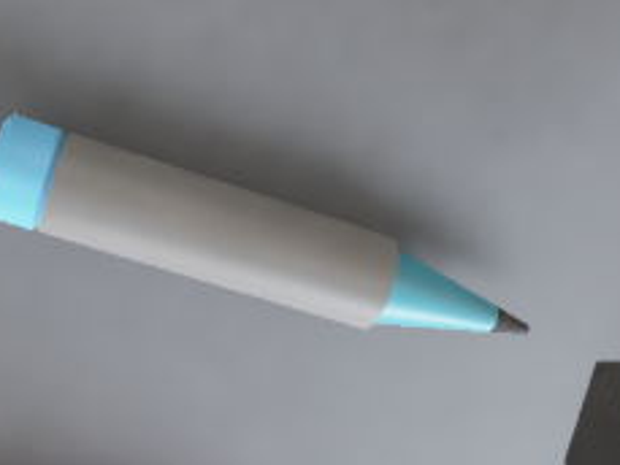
the point at (442, 463) vs the point at (502, 185) closest:
The point at (502, 185)
range to the marker at pixel (220, 233):
0.127 metres
farther from camera (the point at (247, 87) vs the point at (312, 396)):
The point at (312, 396)
